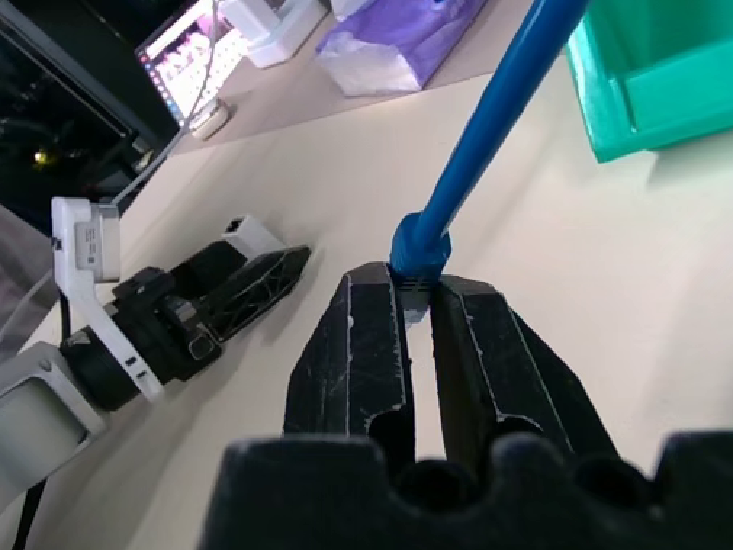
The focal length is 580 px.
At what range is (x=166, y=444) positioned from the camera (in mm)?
294

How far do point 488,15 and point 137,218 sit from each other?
0.44 meters

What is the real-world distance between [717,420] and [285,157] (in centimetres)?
34.3

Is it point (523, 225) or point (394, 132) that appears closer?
point (523, 225)

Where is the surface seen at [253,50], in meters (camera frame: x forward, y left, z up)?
(0.599, 0.118, 0.235)

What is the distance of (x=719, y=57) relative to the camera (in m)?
0.18

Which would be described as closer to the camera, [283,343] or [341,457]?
[341,457]

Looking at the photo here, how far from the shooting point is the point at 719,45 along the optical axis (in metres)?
0.18

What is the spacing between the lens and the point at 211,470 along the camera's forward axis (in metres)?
0.26

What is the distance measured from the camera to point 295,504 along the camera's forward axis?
5.5 centimetres

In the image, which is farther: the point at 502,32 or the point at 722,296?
the point at 502,32

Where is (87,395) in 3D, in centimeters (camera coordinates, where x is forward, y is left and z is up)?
(29.3, 14.2, -6.1)

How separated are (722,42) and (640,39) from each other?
55mm

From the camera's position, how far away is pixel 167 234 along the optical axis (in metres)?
0.52

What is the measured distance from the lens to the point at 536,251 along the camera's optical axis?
0.23 metres

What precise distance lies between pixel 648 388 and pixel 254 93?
532 millimetres

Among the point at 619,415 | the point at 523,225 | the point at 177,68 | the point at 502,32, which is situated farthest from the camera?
the point at 177,68

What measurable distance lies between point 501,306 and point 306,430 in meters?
0.04

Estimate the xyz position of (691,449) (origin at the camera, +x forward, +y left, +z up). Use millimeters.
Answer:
(61, -35, -19)

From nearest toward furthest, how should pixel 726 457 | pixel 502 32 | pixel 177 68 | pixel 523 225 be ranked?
1. pixel 726 457
2. pixel 523 225
3. pixel 502 32
4. pixel 177 68

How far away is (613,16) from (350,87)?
0.712 ft

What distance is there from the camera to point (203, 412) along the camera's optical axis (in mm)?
289

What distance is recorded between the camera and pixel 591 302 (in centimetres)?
20.2
